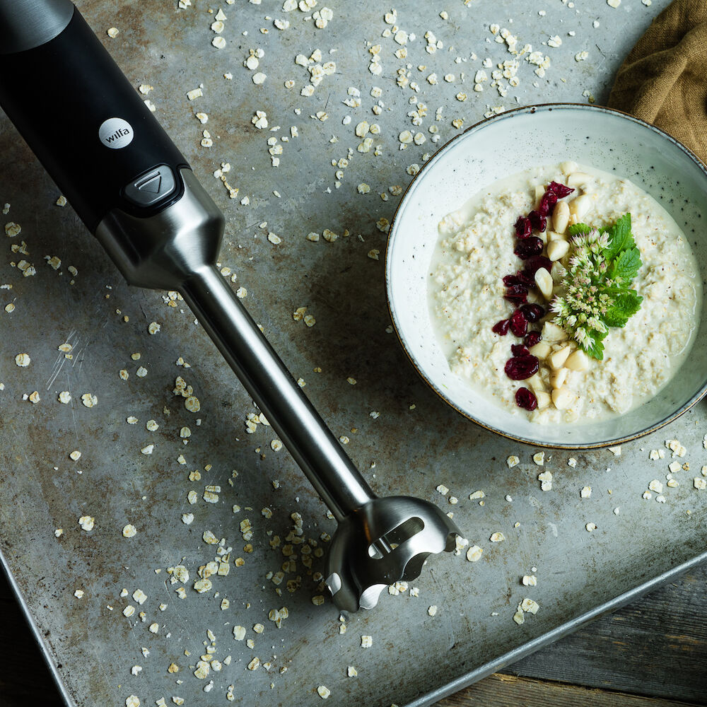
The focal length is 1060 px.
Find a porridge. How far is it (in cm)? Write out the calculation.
Position in the image: (564, 293)
Opposite edges: (433, 264), (698, 323)
Size in pixels = sqrt((698 - 433)^2 + (323 - 264)^2) = 271 px
Actual size: about 12.6 cm
Distance = focal length * actual size / size in pixels = 1060 * 12.6 / 271 = 49.3 cm
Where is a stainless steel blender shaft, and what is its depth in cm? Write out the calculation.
Position in the image: (231, 330)
Opposite edges: (121, 211), (358, 505)
Size in pixels = sqrt((358 - 121)^2 + (505 - 211)^2) = 378 px
Actual size: about 16.4 cm
Distance = focal length * actual size / size in pixels = 1060 * 16.4 / 378 = 46.0 cm
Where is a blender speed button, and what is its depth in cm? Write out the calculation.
Position in the image: (150, 187)
Opposite edges: (127, 199), (173, 174)
Size in pixels = sqrt((173 - 127)^2 + (199 - 174)^2) = 52 px
Actual size: about 2.2 cm
Distance = focal length * actual size / size in pixels = 1060 * 2.2 / 52 = 44.8 cm
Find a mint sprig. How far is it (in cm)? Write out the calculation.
Position in the image: (598, 284)
Opposite edges: (585, 351), (625, 213)
Size in pixels = sqrt((625 - 585)^2 + (351 - 213)^2) = 144 px
Actual size: about 6.5 cm
Distance = focal length * actual size / size in pixels = 1060 * 6.5 / 144 = 47.8 cm
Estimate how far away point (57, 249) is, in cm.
52.3
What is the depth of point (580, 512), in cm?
50.9
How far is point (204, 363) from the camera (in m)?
0.515
